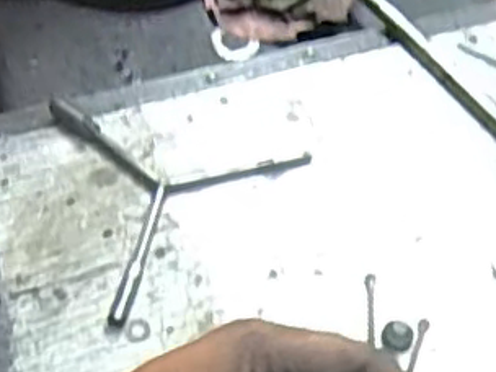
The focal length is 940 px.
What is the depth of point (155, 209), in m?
0.78
